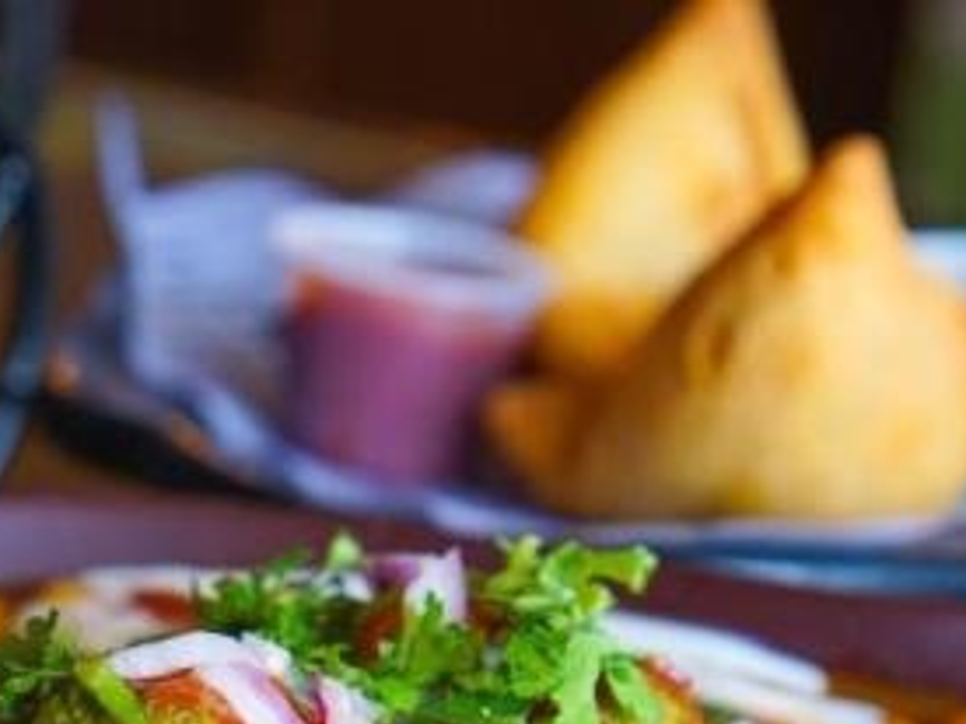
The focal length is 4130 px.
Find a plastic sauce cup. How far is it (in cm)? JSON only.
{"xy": [397, 334], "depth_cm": 65.4}
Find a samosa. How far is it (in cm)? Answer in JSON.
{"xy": [778, 379], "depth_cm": 62.4}
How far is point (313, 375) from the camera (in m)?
0.663
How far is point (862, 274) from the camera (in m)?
0.623
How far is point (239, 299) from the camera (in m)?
0.725
